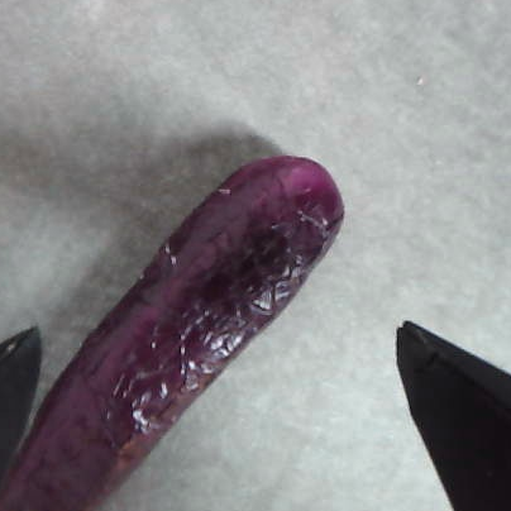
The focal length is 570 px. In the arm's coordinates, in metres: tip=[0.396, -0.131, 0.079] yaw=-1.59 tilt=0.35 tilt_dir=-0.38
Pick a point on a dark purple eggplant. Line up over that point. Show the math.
Dark purple eggplant: at (243, 252)
Spot straight below the gripper: (205, 316)
Gap right in the image ≈ 0.012 m
Gap up in the image ≈ 0.018 m
Image right, in the arm's axes = (cos(yaw), sin(yaw)) = (cos(-1.59), sin(-1.59)) = (-0.019, -1.000)
Image up, in the arm's axes = (-sin(yaw), cos(yaw)) = (1.000, -0.019)
Move = gap right × image right + gap up × image up = 0.012 × (-0.019, -1.000) + 0.018 × (1.000, -0.019) = (0.018, -0.012) m
New position = tip + move = (0.396, -0.131) + (0.018, -0.012) = (0.414, -0.143) m
Length of the move = √(0.018² + (-0.012)²) = 0.022 m
Lined up already (within 0.02 m)? 0.022 ≥ 0.02, so no
